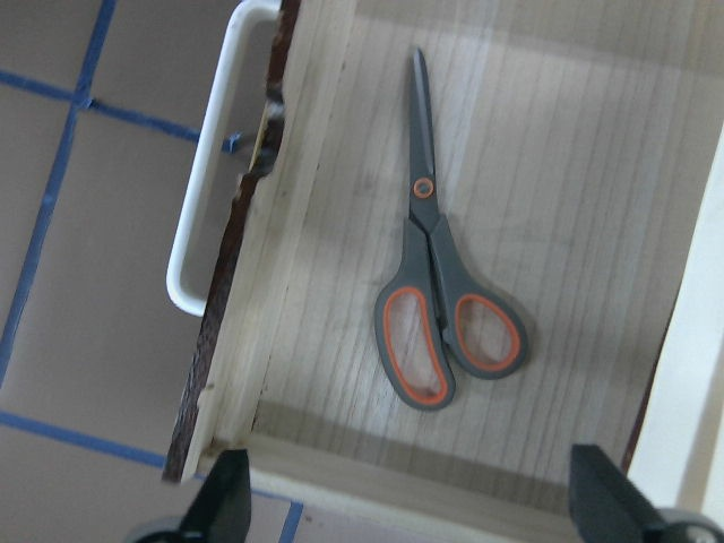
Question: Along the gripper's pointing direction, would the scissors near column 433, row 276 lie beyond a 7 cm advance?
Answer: yep

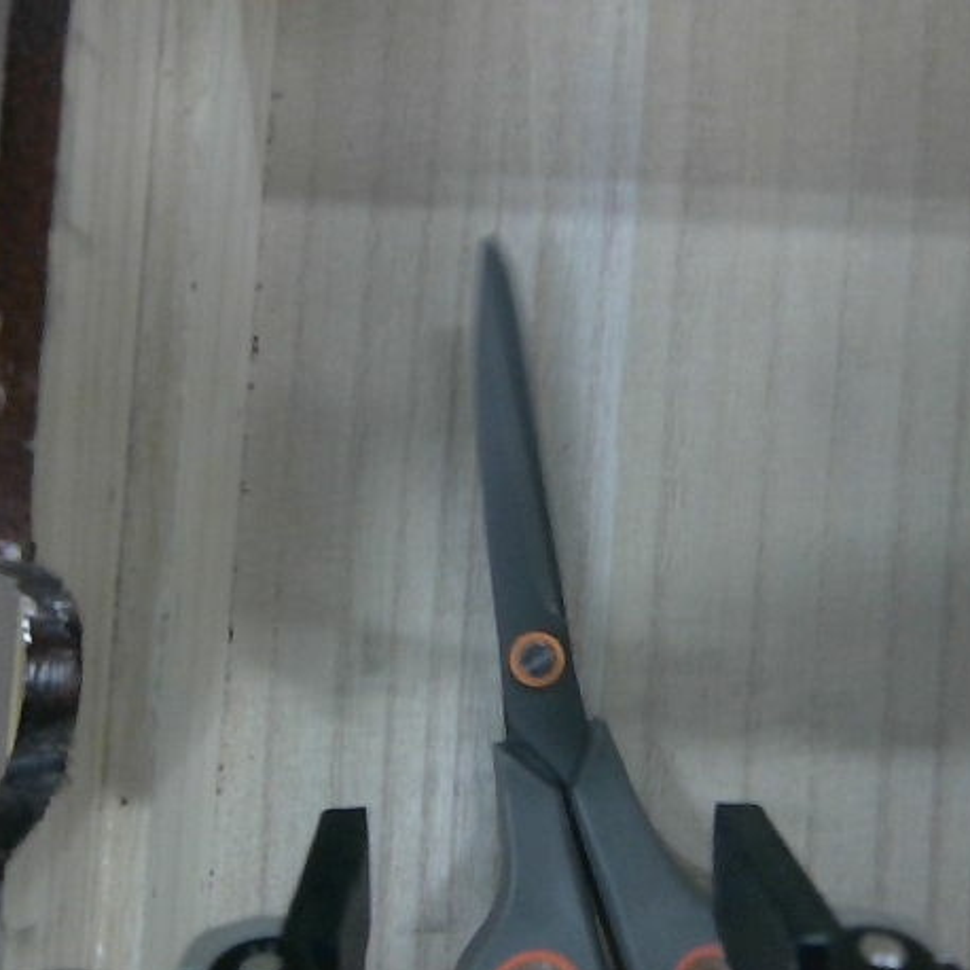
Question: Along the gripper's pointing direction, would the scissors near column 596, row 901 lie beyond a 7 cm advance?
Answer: nope

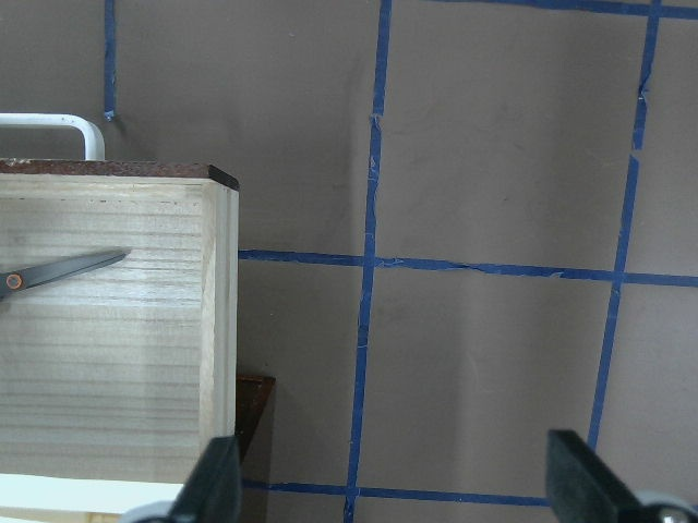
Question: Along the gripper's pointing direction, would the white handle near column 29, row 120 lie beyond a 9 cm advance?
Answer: yep

